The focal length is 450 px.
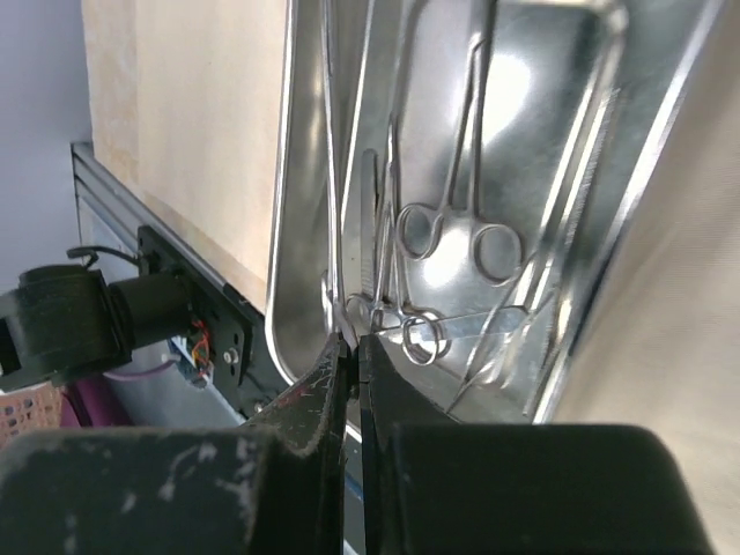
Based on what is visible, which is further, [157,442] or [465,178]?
[465,178]

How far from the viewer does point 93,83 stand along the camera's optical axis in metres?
0.477

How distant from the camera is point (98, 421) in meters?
0.621

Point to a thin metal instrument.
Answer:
[337, 208]

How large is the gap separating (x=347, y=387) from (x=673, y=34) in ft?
0.489

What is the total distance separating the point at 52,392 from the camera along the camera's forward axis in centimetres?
66.3

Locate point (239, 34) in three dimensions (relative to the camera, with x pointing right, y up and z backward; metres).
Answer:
(-0.083, 0.158, -0.287)

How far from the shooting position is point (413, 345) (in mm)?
248

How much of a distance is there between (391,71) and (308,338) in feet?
0.511

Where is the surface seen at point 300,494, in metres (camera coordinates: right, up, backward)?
(-0.006, -0.019, -0.041)

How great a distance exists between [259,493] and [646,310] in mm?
173

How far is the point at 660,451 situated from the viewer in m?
0.034

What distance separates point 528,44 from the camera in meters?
0.171

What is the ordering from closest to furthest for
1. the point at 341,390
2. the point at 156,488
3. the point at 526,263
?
the point at 156,488
the point at 341,390
the point at 526,263

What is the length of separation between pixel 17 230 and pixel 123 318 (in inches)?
13.97

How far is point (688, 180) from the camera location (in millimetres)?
147

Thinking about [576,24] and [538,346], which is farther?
[538,346]

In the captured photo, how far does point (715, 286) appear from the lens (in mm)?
149
